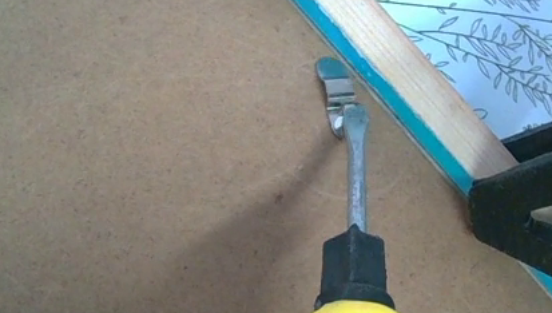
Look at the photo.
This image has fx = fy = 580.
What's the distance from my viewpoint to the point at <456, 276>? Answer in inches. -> 5.7 inches from the camera.
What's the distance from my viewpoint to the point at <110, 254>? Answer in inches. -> 5.1 inches from the camera.
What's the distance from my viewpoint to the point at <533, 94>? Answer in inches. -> 7.1 inches from the camera.
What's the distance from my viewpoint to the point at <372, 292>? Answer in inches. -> 3.8 inches from the camera.
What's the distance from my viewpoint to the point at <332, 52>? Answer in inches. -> 6.3 inches from the camera.
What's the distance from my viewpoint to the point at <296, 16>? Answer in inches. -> 6.3 inches from the camera.
